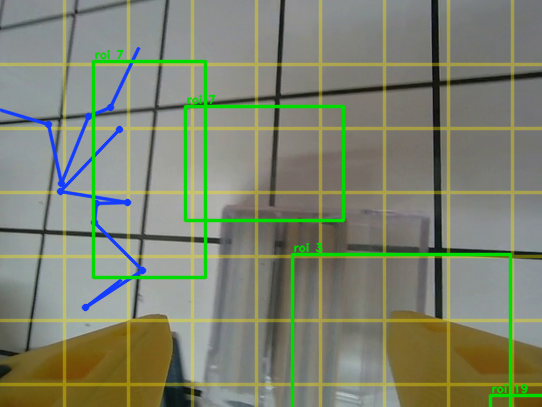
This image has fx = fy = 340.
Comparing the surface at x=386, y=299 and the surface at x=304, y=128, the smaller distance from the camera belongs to the surface at x=386, y=299.
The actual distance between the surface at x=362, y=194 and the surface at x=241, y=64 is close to 12.9 centimetres.
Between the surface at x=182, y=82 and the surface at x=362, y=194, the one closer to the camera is the surface at x=362, y=194.
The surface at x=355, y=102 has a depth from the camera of 21.3 centimetres.
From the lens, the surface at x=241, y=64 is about 24.2 centimetres away.
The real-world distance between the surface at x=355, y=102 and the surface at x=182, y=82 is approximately 13.2 centimetres.
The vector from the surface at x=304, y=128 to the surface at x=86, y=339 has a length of 17.9 centimetres.
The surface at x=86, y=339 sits 7.5 centimetres from the camera.
